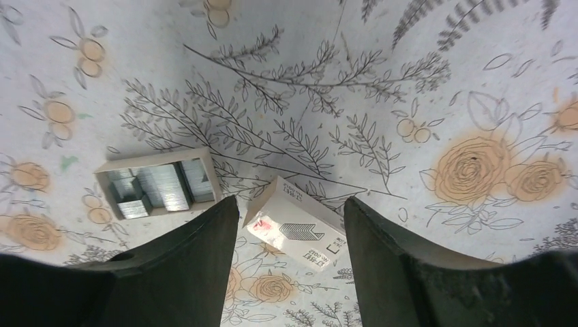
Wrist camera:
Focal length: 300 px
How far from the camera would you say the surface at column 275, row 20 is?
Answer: 12.6 cm.
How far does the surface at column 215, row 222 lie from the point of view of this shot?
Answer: 10.7 cm.
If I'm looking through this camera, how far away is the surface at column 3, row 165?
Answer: 15.2 cm.
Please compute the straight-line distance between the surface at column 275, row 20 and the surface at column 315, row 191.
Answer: 8.8 cm.
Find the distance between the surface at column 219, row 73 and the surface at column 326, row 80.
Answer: 5.0 cm.
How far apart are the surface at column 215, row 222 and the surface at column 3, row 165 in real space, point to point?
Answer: 13.2 cm.
